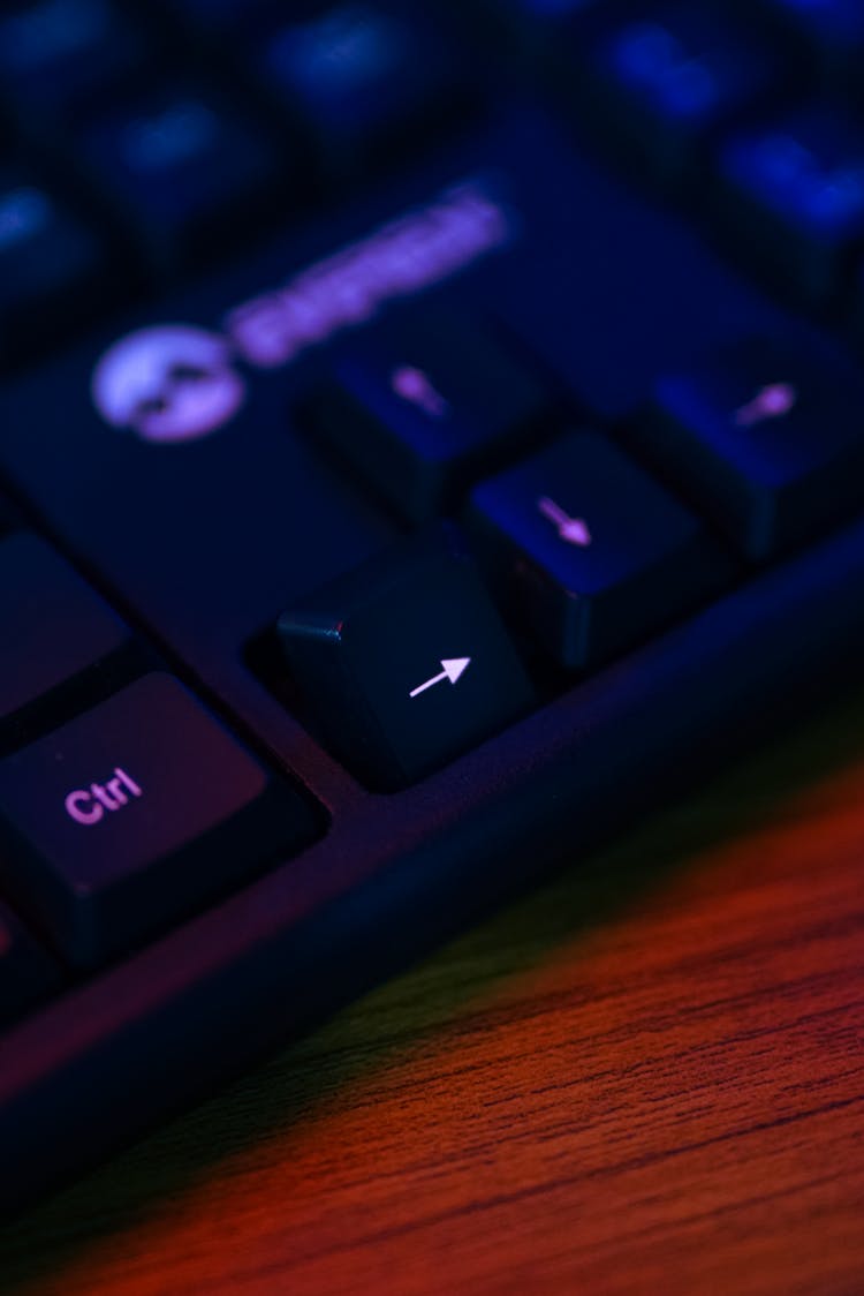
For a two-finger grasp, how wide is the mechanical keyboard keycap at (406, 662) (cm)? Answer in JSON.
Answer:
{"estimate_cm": 1.8}
